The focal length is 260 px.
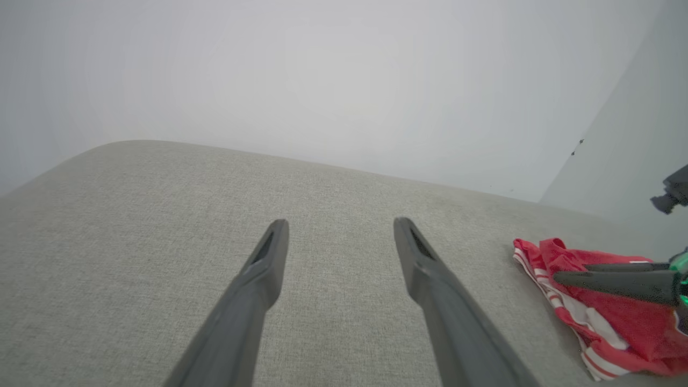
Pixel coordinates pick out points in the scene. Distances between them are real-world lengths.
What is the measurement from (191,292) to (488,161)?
0.720 metres

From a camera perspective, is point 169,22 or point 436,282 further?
point 169,22

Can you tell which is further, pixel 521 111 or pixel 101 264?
pixel 521 111

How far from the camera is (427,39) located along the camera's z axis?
0.546 m

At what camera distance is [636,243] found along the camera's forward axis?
45.7 cm

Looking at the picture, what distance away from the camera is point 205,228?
0.283 metres

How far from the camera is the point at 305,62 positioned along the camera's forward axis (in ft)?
1.855

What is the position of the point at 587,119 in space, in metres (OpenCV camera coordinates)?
(0.619, -0.162, 0.646)

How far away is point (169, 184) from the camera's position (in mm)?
345

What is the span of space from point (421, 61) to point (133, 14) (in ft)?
1.938

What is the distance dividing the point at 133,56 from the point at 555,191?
43.96 inches

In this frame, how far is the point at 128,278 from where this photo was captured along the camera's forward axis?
21.8 cm

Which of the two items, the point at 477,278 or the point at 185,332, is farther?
the point at 477,278

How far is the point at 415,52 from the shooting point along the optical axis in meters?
0.559

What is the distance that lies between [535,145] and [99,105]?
1072 mm

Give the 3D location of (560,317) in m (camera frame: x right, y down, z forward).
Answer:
(0.213, 0.131, 0.249)

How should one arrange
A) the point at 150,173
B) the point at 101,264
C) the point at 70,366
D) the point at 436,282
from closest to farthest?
1. the point at 436,282
2. the point at 70,366
3. the point at 101,264
4. the point at 150,173

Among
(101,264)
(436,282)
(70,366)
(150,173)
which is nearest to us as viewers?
(436,282)

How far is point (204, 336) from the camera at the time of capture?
6.0 centimetres

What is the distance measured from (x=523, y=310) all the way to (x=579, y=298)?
0.194 ft

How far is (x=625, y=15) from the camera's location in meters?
0.531

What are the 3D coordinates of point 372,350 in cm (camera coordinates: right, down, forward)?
(2.4, 13.0, 20.4)

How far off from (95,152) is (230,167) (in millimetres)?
216
